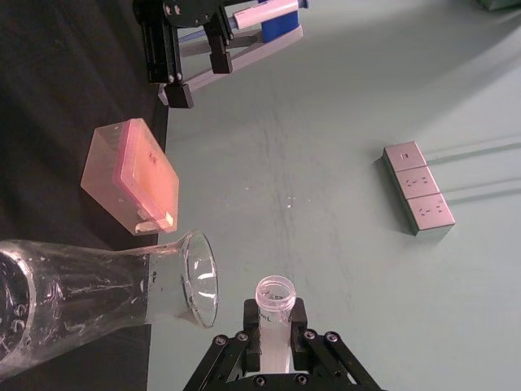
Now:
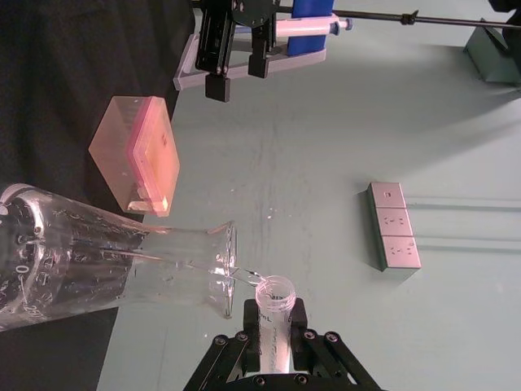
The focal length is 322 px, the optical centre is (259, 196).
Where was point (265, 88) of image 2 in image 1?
[255, 79]
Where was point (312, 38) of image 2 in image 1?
[284, 18]
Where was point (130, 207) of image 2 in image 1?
[138, 229]
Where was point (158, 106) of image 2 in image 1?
[138, 127]
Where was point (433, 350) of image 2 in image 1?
[486, 305]
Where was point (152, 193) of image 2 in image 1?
[153, 212]
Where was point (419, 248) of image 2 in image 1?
[449, 203]
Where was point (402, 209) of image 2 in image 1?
[423, 168]
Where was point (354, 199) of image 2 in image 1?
[371, 168]
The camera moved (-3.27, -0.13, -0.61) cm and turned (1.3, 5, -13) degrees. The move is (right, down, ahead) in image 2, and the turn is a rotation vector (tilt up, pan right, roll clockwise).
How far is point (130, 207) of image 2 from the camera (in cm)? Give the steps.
Match in image 1: (138, 229)
Lens distortion: small
Corrected for the turn = (138, 229) rotated by (-1.3, -5, 13) degrees = (99, 205)
Parallax in x = 99 - 130 = -31 px
Pixels from centre = 99 - 259 = -160 px
Depth = (focal length * move right - pixels from centre * move ahead) / parallax = (322 * (-3.27) - (-160) * (-0.61)) / (-31) = (-1052.94 - 97.6) / (-31) = -1150.54 / (-31) = 37.1 cm
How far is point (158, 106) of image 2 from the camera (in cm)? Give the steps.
Match in image 1: (138, 127)
Lens distortion: small
Corrected for the turn = (138, 127) rotated by (-1.3, -5, 13) degrees = (124, 103)
Parallax in x = 124 - 158 = -34 px
Pixels from centre = 124 - 259 = -135 px
Depth = (focal length * move right - pixels from centre * move ahead) / parallax = (322 * (-3.27) - (-135) * (-0.61)) / (-34) = (-1052.94 - 82.35) / (-34) = -1135.29 / (-34) = 33.4 cm
